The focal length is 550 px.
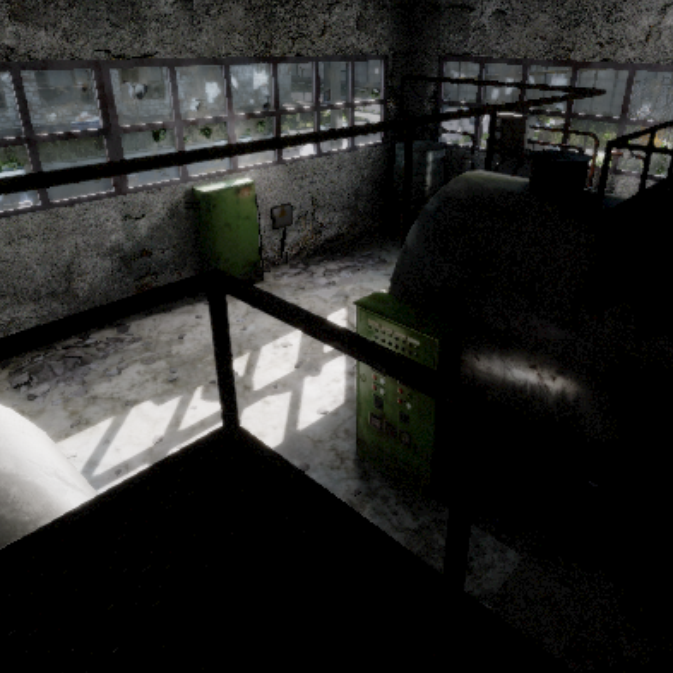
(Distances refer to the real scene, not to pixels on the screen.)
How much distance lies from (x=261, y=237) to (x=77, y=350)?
4.77m

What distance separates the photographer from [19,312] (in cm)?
1044

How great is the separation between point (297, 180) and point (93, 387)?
702 centimetres

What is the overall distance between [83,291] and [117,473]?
458 centimetres

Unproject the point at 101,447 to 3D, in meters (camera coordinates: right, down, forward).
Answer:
(-3.38, 1.55, 8.50)

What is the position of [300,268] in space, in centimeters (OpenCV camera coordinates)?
(-90, -185, 1422)

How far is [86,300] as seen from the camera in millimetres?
11217

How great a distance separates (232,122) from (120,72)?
1316 inches

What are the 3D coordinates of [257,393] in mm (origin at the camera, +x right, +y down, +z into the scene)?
(-1296, 890, 9556)

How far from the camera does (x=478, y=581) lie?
639cm

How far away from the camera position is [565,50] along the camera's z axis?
39.4ft

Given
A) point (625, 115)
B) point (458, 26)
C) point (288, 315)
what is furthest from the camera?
point (458, 26)

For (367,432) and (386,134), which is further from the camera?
(386,134)

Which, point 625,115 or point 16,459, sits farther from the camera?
point 625,115

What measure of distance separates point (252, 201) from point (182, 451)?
35.7 feet

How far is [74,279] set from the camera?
429 inches

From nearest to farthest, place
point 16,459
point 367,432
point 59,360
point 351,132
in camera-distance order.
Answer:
point 16,459, point 351,132, point 367,432, point 59,360

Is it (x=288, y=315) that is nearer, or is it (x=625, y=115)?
(x=288, y=315)

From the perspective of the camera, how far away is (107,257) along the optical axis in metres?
11.2

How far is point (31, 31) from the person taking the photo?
8792 millimetres

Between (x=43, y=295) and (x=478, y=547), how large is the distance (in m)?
8.75

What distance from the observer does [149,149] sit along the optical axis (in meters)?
28.2

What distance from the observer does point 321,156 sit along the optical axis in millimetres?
14139
